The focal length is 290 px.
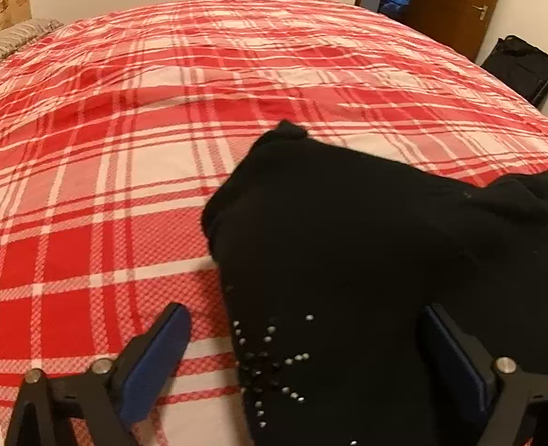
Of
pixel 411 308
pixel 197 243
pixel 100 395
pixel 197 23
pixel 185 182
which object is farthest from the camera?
pixel 197 23

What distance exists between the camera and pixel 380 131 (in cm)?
22.0

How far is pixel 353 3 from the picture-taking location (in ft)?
5.755

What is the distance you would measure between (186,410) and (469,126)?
1.135 feet

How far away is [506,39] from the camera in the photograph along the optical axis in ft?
4.054

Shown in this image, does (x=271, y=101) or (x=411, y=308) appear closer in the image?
(x=411, y=308)

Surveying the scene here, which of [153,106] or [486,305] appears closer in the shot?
[486,305]

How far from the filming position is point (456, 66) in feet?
1.612

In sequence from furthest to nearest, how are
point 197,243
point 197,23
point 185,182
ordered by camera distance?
point 197,23, point 185,182, point 197,243

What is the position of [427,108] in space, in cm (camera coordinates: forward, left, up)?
(26.7, -16.8, 13.0)

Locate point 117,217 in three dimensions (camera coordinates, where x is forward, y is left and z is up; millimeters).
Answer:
(134, 82, 3)

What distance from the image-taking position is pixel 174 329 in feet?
0.300

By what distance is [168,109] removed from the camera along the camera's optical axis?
20.6 centimetres

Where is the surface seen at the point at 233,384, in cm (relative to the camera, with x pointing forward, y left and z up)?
(9.1, 1.6, -5.8)

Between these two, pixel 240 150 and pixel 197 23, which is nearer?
pixel 240 150

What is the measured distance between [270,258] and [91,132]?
185 mm

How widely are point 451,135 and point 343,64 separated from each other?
18.2 cm

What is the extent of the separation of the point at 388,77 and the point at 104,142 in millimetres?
334

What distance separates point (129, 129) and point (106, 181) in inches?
2.24

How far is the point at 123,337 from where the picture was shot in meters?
0.096

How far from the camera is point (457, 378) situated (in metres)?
0.067

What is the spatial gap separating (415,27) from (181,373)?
3.085 meters

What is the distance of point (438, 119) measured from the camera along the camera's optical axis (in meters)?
0.251
